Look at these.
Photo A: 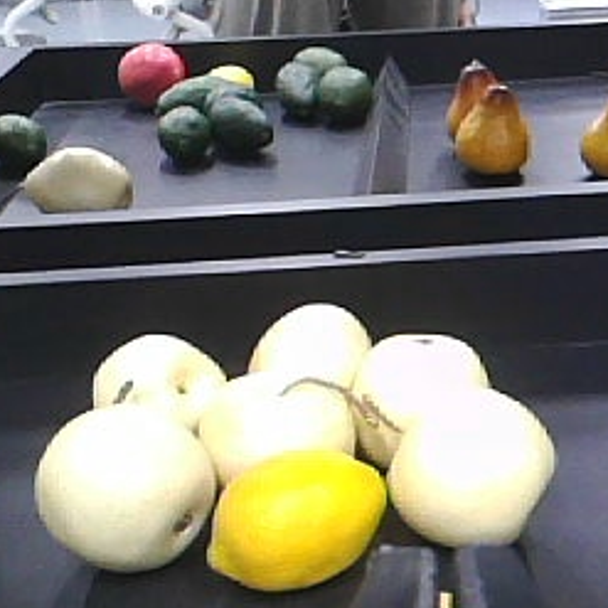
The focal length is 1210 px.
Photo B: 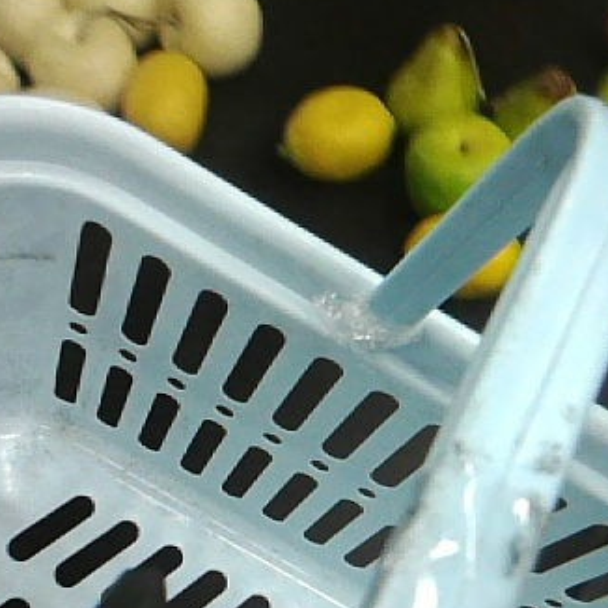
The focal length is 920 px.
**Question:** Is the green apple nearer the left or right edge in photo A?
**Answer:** left

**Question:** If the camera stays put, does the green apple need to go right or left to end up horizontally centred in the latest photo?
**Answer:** left

